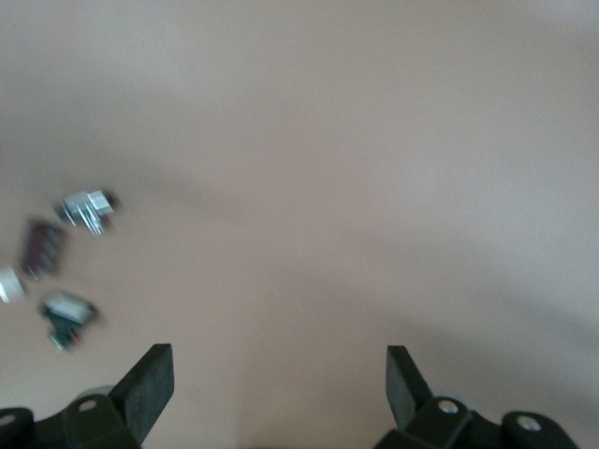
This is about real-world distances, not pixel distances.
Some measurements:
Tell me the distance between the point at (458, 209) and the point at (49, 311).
About 48.7 cm.
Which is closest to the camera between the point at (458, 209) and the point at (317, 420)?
The point at (458, 209).
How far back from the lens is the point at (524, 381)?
About 46.9 cm.
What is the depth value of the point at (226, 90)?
About 38.8 cm.
